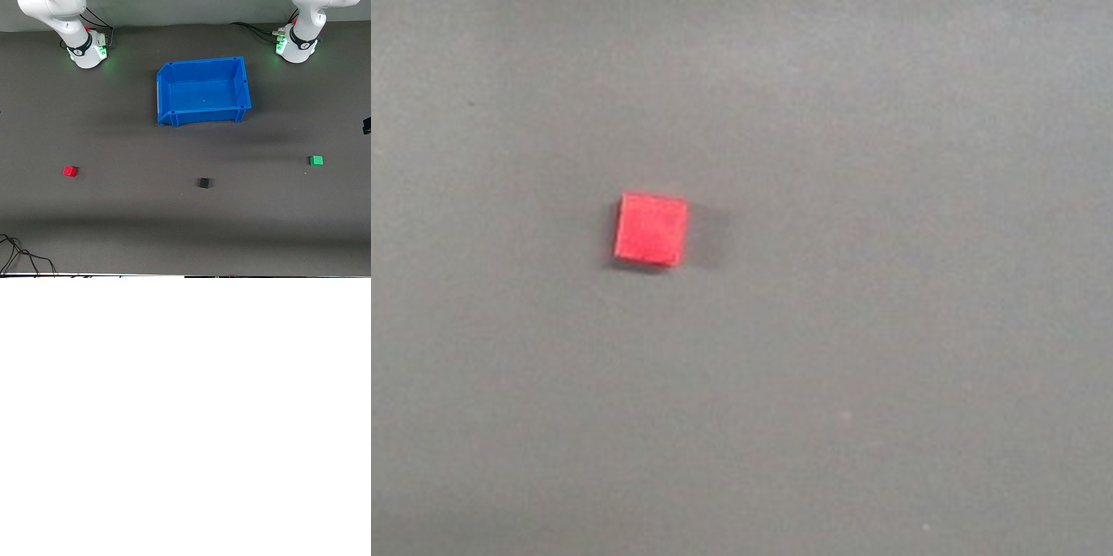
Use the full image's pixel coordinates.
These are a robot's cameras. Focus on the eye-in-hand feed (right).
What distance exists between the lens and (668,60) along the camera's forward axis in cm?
59.9

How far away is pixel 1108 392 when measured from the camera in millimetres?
632

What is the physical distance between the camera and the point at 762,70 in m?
0.603

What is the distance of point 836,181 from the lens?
0.611 meters

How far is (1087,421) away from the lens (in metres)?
0.632

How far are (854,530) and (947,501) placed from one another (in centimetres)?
5.9

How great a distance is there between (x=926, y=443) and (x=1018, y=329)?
88 mm

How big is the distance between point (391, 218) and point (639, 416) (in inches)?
7.47

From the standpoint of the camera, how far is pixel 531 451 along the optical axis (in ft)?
2.013

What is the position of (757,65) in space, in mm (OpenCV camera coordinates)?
(7, -123, 602)

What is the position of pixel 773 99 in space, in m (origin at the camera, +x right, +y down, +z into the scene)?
(0.017, -0.103, 0.604)

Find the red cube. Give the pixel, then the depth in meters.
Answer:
(650, 231), 0.575 meters

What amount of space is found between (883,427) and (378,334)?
12.21 inches

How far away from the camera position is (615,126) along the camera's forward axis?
60.0 centimetres

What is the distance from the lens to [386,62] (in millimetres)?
589
